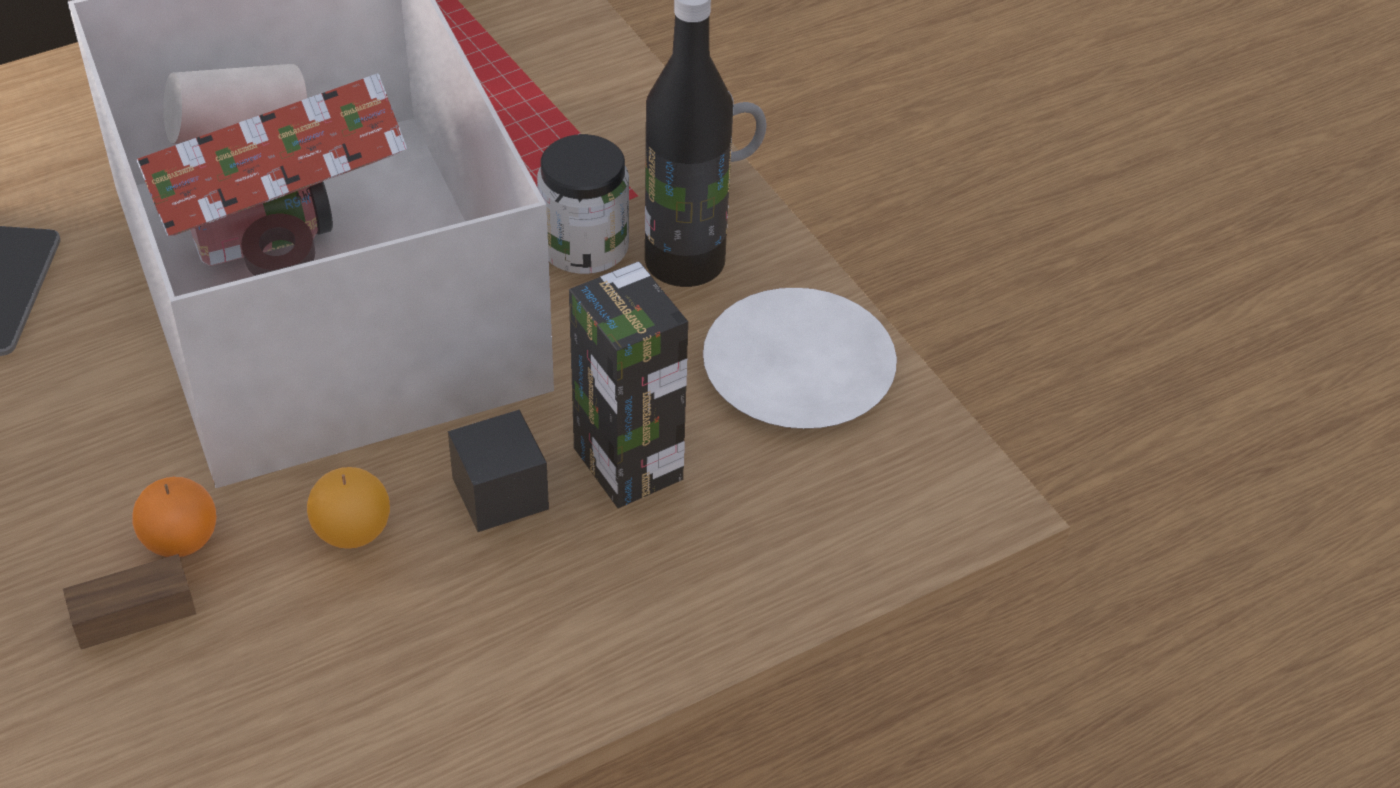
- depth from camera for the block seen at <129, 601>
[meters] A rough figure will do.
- approximately 1.5 m
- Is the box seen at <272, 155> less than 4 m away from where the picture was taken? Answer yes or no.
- yes
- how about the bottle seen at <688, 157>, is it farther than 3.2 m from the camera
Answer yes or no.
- no
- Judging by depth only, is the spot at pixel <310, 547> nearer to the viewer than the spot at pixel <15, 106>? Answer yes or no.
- yes
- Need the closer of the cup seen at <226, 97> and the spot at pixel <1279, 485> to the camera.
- the cup seen at <226, 97>
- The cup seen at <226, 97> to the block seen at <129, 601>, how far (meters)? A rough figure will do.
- approximately 0.5 m
